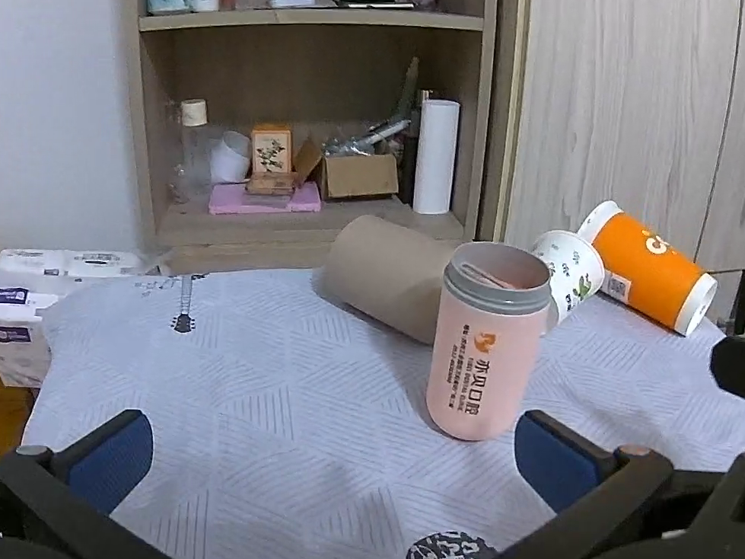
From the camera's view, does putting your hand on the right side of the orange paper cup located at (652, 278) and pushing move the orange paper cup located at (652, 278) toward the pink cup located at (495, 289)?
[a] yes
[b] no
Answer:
a
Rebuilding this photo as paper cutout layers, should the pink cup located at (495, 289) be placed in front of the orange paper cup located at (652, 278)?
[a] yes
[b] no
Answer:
a
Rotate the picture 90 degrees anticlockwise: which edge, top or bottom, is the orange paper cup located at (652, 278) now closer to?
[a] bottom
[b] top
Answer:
b
